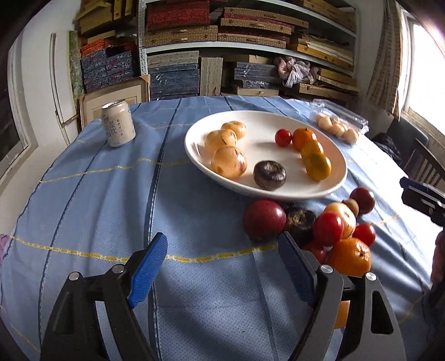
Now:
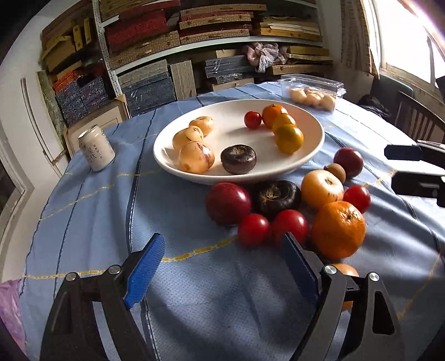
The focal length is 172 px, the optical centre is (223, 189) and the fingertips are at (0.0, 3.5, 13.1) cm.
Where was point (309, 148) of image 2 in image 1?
[335, 181]
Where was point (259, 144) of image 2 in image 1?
[287, 163]
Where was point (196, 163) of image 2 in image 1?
[230, 169]
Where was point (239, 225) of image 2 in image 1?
[268, 242]
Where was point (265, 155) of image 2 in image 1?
[292, 176]
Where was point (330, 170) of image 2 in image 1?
[348, 204]
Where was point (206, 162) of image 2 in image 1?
[239, 169]
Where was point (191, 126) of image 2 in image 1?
[228, 130]
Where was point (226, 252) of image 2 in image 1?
[248, 260]
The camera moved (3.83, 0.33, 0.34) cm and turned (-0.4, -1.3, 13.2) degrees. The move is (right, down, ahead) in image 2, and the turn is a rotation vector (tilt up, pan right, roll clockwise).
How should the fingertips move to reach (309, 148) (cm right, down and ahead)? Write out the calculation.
Match in image 1: (335, 181)
Lens distortion: too large to triangulate
Depth ≈ 19.4 cm
Right of the camera ≈ 11.0 cm
Down from the camera ≈ -5.2 cm
Offset = (right, down, depth) − fingertips = (11.0, -5.2, 19.4) − (0.0, 3.5, 13.1) = (11.0, -8.7, 6.3) cm
Between the fingers? no
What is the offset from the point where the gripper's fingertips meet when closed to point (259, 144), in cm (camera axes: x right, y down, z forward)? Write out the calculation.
Match in image 1: (287, 163)
Lens distortion: too large to triangulate
Depth ≈ 24.1 cm
Right of the camera ≈ 5.2 cm
Down from the camera ≈ -6.5 cm
Offset = (right, down, depth) − fingertips = (5.2, -6.5, 24.1) − (0.0, 3.5, 13.1) = (5.2, -10.0, 11.0) cm
Between the fingers? no
